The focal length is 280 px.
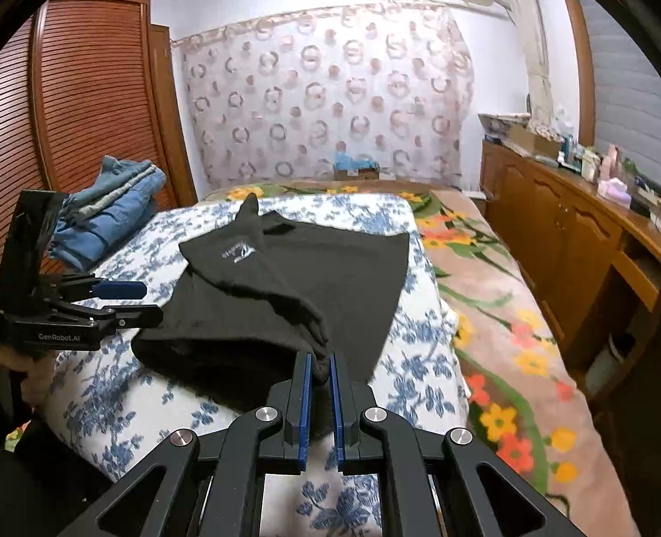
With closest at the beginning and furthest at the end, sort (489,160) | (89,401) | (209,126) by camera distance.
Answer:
(89,401), (489,160), (209,126)

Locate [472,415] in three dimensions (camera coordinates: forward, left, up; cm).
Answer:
(39.3, -24.9, -24.5)

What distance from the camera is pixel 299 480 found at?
127 mm

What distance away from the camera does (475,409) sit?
401 millimetres

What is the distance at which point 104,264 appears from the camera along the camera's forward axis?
39.2 centimetres

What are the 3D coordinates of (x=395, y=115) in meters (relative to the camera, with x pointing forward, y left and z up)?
(1.841, -0.486, 1.139)

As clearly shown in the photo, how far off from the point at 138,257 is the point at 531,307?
896 mm

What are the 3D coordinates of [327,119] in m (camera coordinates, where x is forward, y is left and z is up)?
(1.925, 0.008, 1.126)

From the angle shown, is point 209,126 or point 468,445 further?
point 209,126

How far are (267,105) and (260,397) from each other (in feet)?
7.329

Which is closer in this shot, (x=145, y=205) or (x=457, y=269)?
(x=145, y=205)

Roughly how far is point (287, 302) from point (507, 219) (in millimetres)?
1842

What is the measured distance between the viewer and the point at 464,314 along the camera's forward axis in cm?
60.4

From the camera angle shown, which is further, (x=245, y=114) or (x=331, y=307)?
(x=245, y=114)

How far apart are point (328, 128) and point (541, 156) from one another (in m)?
1.491

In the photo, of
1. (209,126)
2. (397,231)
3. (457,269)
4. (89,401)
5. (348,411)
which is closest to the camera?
(348,411)

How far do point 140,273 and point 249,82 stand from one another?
2.091 m

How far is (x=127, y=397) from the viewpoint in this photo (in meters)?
0.171

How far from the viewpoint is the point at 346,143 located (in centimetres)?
200.3

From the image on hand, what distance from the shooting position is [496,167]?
166.2cm

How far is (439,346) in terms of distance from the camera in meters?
0.201

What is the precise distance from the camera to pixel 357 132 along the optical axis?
1.950 metres

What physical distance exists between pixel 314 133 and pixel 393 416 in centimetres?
219.8
